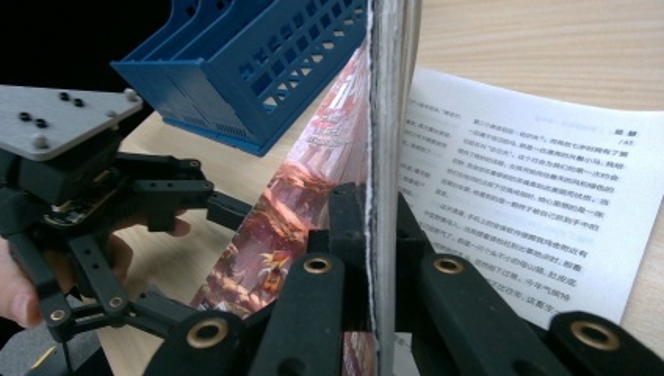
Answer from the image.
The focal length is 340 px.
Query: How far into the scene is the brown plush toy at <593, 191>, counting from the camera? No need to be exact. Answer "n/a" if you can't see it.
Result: n/a
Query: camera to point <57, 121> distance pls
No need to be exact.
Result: roughly 168 mm
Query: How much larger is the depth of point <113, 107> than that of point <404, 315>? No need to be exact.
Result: roughly 106 mm
